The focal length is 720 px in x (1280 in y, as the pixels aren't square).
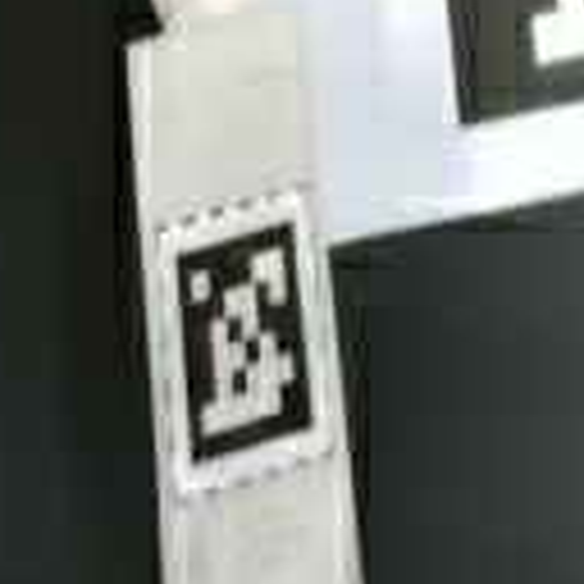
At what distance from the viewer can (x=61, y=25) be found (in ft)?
0.512

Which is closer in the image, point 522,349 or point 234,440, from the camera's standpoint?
point 234,440

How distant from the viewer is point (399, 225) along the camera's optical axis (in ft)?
0.491

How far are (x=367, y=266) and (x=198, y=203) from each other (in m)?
0.043

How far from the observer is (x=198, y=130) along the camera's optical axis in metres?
0.121

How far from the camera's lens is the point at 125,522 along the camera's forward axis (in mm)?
143

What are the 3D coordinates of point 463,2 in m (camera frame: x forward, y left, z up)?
(0.155, -0.037, 0.035)

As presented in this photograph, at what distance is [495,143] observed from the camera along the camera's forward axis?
151 millimetres

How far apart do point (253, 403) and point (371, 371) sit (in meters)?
0.038

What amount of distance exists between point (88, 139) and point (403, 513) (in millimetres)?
79

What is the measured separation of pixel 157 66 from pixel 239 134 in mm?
16

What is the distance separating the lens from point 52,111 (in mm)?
154

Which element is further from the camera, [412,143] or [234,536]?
[412,143]

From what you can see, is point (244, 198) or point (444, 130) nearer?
point (244, 198)

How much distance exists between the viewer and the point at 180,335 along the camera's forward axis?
11.7 cm

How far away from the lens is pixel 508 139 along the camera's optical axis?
15.1 centimetres

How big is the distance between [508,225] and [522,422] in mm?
23

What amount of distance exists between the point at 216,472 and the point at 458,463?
5.4 centimetres

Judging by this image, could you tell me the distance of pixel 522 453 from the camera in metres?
0.144

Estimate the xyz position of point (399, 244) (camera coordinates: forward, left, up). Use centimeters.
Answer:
(14.9, -2.2, 0.6)

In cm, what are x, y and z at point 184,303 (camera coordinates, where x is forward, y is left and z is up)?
(11.8, 1.8, -0.1)
